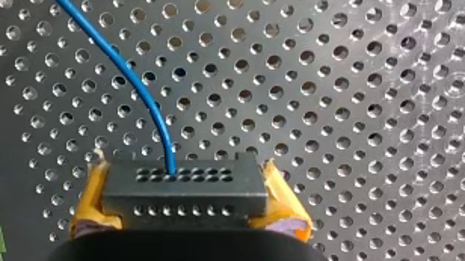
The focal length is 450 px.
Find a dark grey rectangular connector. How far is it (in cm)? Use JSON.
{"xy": [207, 198], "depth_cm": 11.8}
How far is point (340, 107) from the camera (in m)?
0.30
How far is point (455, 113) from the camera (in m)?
0.29
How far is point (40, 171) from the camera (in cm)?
32.1
